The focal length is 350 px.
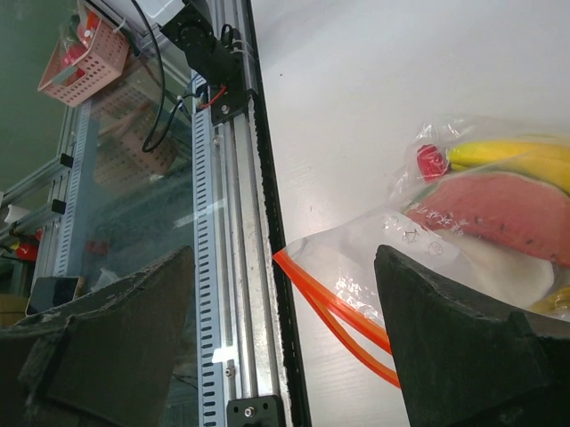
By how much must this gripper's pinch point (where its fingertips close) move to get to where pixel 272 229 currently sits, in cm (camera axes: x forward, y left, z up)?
(31.7, 1.9, -0.5)

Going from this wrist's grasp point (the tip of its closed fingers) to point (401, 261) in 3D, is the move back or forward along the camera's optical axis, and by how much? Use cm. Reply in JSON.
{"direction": "back", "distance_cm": 2.8}

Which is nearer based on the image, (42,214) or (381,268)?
(381,268)

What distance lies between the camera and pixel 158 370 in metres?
0.106

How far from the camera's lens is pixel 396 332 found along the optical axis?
0.395 ft

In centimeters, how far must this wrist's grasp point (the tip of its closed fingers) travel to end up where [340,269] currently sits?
12.8

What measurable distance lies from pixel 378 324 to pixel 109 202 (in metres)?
0.617

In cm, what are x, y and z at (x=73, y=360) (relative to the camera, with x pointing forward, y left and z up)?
(6.4, 4.0, -2.8)

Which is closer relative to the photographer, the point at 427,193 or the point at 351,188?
the point at 427,193

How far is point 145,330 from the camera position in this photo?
0.097 metres

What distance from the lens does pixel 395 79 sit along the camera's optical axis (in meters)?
0.441

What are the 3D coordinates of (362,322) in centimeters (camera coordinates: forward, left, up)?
(23.0, -4.9, -7.2)

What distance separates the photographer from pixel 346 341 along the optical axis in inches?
11.30

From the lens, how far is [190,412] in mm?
433

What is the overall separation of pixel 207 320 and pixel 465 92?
0.424m

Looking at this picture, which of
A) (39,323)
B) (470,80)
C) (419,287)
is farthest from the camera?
(470,80)

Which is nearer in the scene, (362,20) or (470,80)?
(470,80)

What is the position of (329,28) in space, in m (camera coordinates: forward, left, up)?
(0.531, -0.063, 0.285)

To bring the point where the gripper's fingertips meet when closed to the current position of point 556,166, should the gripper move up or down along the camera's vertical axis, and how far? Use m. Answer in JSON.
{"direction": "up", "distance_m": 0.052}

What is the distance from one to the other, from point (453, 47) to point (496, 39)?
0.044 metres

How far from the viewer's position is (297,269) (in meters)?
0.301

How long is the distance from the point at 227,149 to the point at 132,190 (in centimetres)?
22.8

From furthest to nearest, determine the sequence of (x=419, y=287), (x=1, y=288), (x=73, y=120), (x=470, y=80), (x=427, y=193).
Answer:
(x=1, y=288) > (x=73, y=120) > (x=470, y=80) > (x=427, y=193) > (x=419, y=287)

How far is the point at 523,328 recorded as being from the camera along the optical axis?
0.065 metres

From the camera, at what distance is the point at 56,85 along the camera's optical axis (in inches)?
31.83

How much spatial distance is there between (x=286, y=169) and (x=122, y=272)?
13.41 inches

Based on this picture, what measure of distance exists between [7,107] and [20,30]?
10.26 inches
